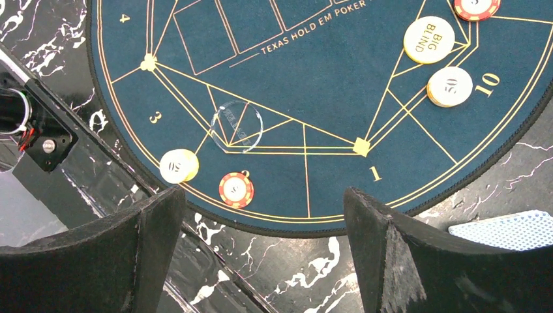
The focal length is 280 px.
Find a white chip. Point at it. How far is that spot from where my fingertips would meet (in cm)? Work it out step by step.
Where the fingertips would meet: at (262, 192), depth ≈ 14.9 cm
White chip: at (429, 39), depth ≈ 30.0 cm
Ahead = object depth - fingertip depth = 30.0 - 14.9 = 15.1 cm
Right of the fingertips ≈ 17.1 cm
Down from the fingertips ≈ -14.6 cm
Straight-line distance = √(ahead² + right² + down²) = √(15.1² + 17.1² + (-14.6)²) = 27.1 cm
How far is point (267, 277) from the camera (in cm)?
33.8
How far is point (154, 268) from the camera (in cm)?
11.1
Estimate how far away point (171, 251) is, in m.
0.13
